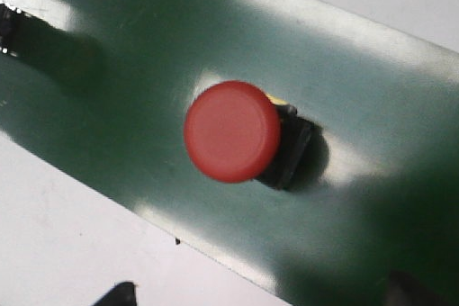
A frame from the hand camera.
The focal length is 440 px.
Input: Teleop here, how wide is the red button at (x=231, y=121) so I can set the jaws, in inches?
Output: 1.5
